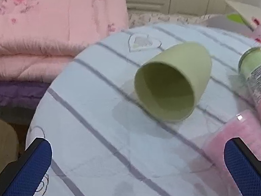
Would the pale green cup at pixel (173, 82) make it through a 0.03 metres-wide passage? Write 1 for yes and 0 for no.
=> 0
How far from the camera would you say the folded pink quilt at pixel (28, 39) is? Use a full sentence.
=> Looking through the camera, the folded pink quilt at pixel (28, 39) is about 0.669 metres away.
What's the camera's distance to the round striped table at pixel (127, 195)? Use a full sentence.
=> The camera depth at the round striped table at pixel (127, 195) is 0.170 metres.
